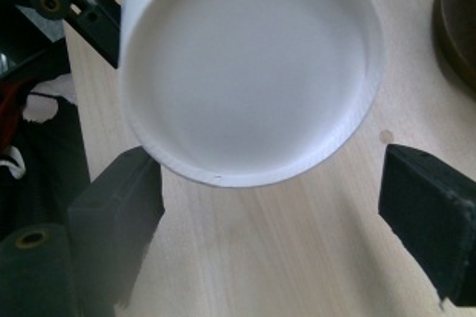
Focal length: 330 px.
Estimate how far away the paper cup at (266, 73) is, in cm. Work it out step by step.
True size ≈ 5.4 cm
Edges: (120, 73), (381, 73)
Apparent size = 381 − 120 = 261 px
Distance = focal length × true size ÷ apparent size = 330 × 5.4 ÷ 261 = 6.8 cm
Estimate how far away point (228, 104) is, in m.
0.07
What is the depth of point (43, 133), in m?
0.28
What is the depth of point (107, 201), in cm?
6.4
